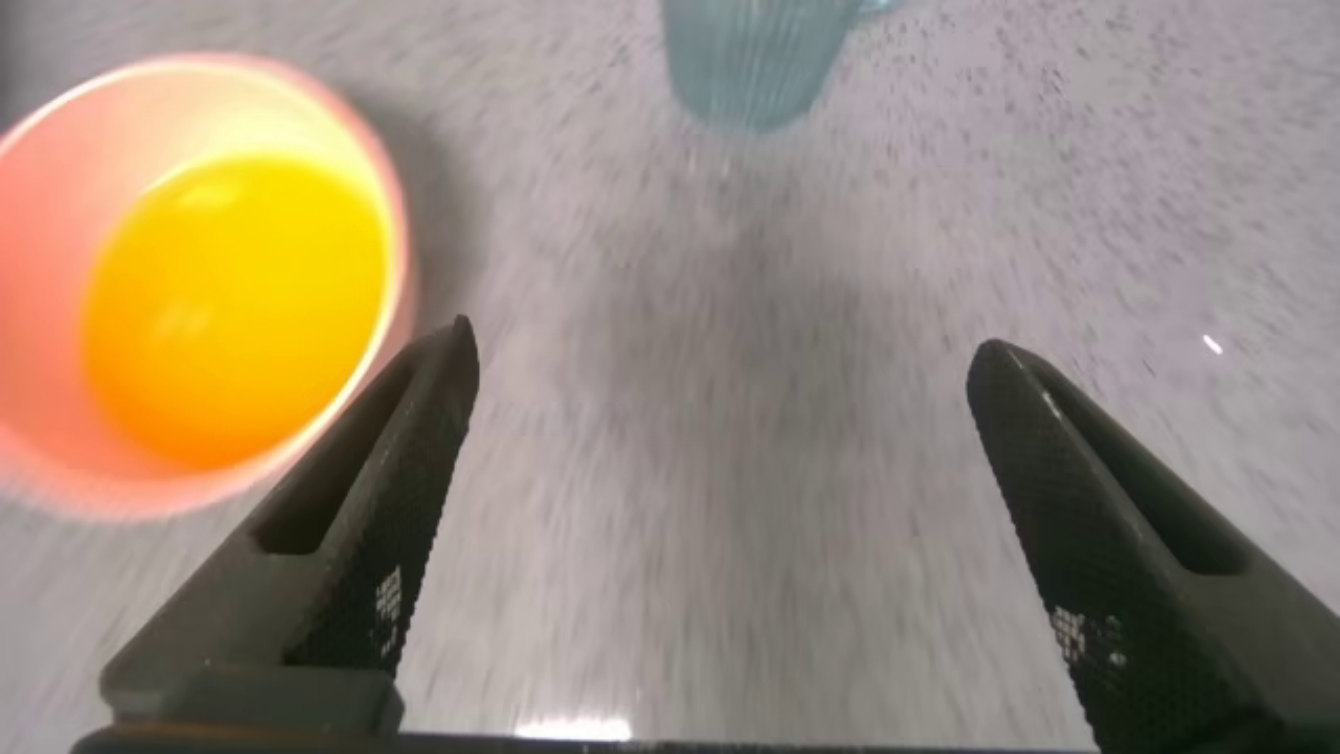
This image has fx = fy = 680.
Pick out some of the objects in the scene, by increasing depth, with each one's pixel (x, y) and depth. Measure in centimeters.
- pink bowl: [70, 170], 23.6 cm
- orange liquid: [237, 298], 26.2 cm

